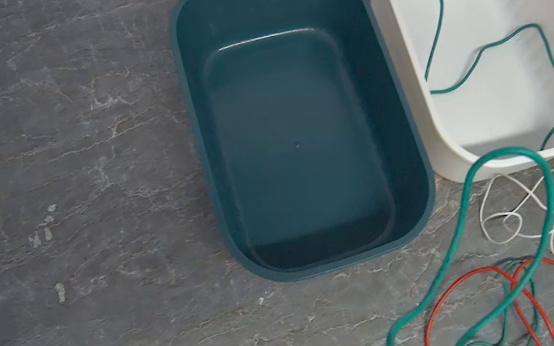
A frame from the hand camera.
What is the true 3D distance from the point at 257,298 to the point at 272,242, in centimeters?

4.6 centimeters

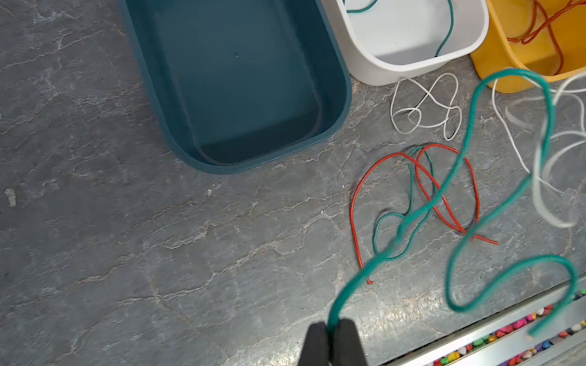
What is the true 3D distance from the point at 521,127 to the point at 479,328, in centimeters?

23.1 centimeters

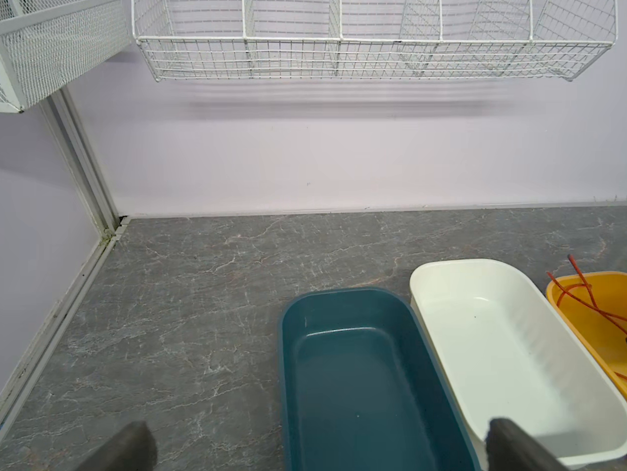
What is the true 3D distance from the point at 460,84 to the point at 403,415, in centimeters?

51.3 centimeters

